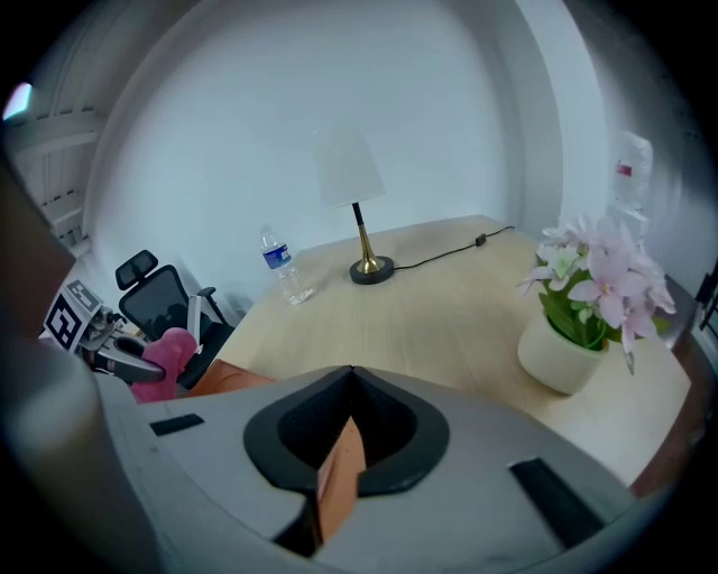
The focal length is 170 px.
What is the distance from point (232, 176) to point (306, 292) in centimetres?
86.4

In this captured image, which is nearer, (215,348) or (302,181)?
(302,181)

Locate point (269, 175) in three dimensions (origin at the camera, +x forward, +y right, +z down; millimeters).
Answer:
(722, -441, -558)

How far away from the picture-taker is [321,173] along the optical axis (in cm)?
33.3

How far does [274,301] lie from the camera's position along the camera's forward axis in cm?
50.6

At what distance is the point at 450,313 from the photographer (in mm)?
293

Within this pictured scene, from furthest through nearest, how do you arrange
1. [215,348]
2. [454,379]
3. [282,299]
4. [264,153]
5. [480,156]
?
1. [215,348]
2. [264,153]
3. [480,156]
4. [282,299]
5. [454,379]

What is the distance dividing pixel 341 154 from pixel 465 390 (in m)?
0.443

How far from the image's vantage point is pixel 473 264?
0.401m

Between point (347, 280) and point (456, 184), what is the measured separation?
0.718 meters

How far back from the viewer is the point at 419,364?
230 millimetres

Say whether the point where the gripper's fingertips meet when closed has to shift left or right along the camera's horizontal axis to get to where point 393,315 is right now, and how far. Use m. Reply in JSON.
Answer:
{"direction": "right", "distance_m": 0.082}

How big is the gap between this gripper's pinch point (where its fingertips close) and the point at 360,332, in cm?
21.5

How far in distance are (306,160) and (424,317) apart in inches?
32.98

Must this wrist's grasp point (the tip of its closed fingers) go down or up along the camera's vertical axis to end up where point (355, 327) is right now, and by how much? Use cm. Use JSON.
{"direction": "down", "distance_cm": 3.4}

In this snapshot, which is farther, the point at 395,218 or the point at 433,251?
the point at 395,218

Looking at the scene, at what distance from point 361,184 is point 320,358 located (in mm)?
346

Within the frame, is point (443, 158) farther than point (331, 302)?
Yes

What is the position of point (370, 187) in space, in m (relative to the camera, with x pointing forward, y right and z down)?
(0.325, 0.031, -0.203)

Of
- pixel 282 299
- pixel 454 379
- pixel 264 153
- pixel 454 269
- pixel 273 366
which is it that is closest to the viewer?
pixel 454 379

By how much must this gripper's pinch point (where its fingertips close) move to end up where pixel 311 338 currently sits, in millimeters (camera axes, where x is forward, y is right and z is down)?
(227, -85, 58)

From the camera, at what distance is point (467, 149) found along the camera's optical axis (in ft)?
1.909

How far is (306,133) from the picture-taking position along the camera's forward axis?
61.7 centimetres

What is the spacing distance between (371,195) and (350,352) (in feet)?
1.028

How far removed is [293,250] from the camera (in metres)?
0.924

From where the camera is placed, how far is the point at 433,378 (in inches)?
8.11

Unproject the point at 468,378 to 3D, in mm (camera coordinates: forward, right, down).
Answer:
(189, 154, 129)
